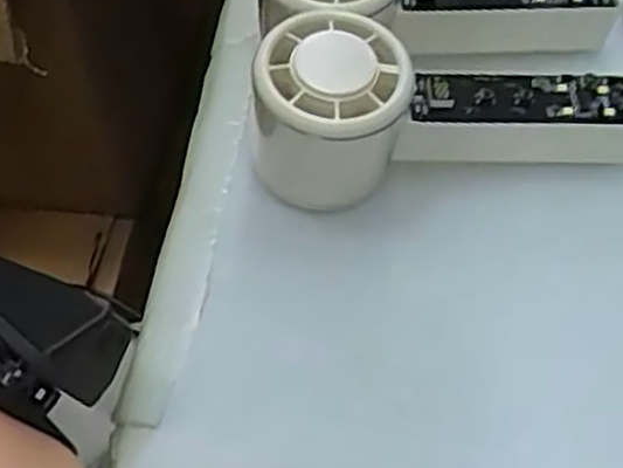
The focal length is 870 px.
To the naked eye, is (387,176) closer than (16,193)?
Yes

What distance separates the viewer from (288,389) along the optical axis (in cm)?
29.9

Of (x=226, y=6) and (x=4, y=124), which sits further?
(x=4, y=124)

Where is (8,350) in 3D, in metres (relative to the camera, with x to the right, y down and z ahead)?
(-0.089, 0.034, 0.254)

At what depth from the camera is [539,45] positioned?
379 mm

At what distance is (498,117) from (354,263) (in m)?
0.07

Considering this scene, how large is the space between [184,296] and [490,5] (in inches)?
6.70

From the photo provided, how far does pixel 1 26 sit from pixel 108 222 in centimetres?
28.1

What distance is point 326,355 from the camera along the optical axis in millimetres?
304

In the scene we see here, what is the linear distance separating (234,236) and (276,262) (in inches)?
0.87

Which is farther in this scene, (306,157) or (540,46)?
(540,46)

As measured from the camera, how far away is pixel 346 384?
300mm

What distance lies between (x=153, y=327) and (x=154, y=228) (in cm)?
47.6

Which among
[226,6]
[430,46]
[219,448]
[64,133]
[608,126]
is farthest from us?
[64,133]

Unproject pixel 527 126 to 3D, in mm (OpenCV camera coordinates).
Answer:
(80, -40, 325)

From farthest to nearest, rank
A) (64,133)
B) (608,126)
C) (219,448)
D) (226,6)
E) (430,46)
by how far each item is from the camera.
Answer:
(64,133) > (226,6) > (430,46) > (608,126) > (219,448)

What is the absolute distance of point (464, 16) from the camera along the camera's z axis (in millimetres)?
359

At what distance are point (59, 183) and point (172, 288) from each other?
48.7cm

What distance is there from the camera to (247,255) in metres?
0.33

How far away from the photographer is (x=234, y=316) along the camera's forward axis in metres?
0.32

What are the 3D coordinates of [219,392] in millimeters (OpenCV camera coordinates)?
(-32, 54, 301)

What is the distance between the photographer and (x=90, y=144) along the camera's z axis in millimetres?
745

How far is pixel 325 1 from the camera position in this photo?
322mm
